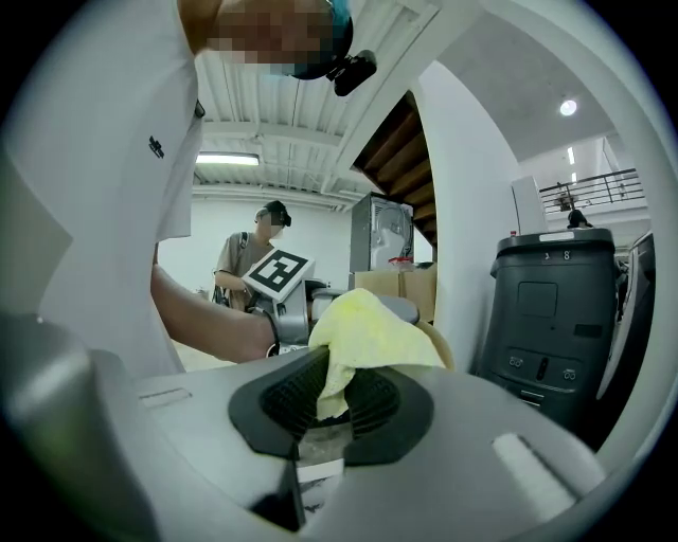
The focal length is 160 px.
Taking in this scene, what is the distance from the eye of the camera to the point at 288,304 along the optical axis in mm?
149

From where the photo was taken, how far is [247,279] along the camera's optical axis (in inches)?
6.67

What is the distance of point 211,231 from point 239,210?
728mm

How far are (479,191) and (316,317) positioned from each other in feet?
4.659

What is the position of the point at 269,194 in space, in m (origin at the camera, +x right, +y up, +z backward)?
(-1.408, 1.528, -2.949)

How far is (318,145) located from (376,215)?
1.180 metres

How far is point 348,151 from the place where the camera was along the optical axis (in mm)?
1710

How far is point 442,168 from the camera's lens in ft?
2.340

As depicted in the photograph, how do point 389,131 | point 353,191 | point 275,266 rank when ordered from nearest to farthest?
point 275,266, point 389,131, point 353,191

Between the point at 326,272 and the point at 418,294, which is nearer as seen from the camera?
the point at 418,294

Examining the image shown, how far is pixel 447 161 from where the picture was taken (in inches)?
29.45

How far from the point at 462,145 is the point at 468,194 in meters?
0.527

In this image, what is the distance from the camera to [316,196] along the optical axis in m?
2.903

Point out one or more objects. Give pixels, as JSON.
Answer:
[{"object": "cloth", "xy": [366, 340]}]

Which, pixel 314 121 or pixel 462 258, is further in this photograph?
pixel 314 121

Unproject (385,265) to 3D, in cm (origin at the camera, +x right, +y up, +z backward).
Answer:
(46.1, 3.5, -153.8)

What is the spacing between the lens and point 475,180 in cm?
86.8

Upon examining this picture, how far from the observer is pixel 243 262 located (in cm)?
86.6
